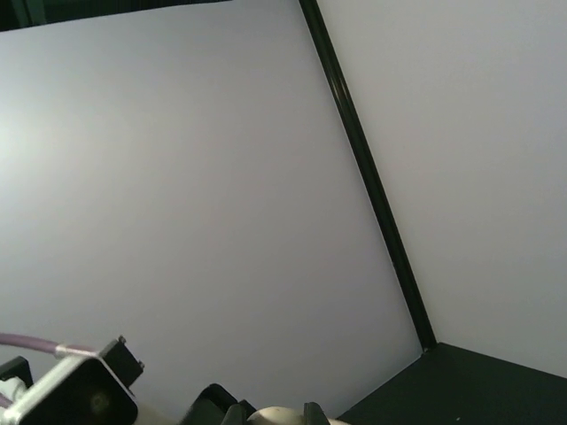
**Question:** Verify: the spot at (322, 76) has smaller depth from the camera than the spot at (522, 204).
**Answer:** Nope.

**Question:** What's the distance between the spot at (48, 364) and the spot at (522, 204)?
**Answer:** Approximately 86.1 centimeters.

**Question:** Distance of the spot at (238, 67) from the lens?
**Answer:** The depth is 83.6 centimeters.

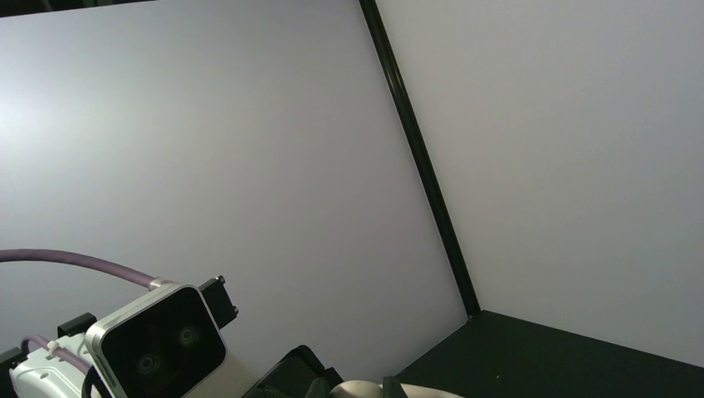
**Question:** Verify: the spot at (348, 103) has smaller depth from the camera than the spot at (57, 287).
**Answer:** Nope.

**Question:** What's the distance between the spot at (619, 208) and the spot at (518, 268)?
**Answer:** Approximately 27.6 centimeters.

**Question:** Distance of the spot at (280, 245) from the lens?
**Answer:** The depth is 78.0 centimeters.

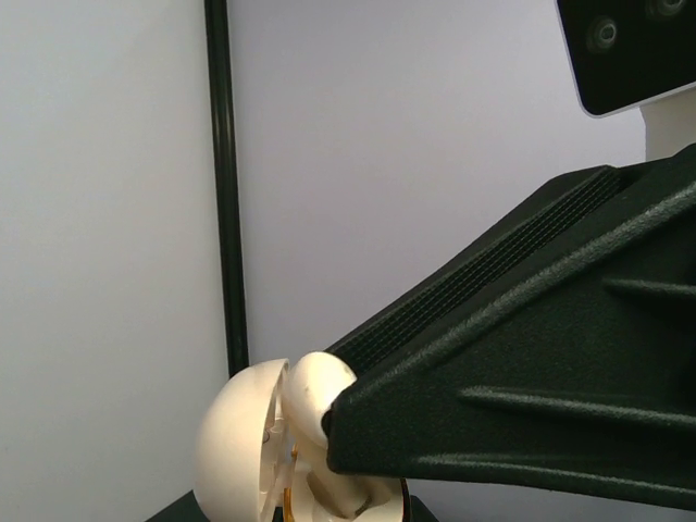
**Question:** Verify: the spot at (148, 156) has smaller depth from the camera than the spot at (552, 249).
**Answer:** Nope.

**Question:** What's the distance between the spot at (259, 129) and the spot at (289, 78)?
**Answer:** Approximately 10.3 centimeters.

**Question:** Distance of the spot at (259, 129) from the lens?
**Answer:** The depth is 83.5 centimeters.

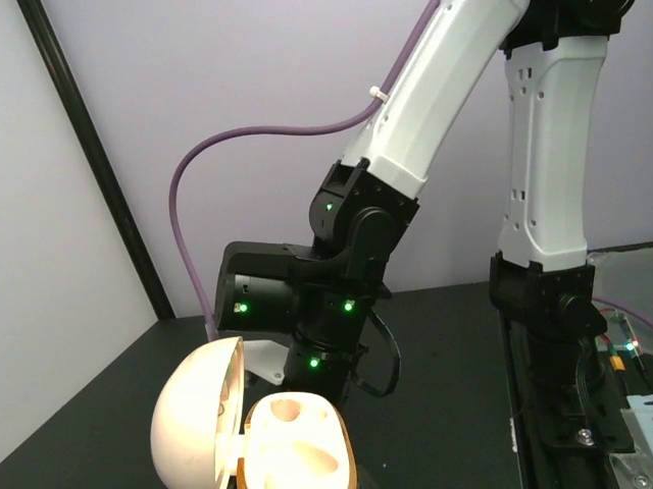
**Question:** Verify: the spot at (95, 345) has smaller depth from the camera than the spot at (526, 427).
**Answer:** Nope.

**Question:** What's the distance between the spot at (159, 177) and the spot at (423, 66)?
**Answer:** Approximately 70.5 centimeters.

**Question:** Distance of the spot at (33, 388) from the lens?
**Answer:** The depth is 69.3 centimeters.

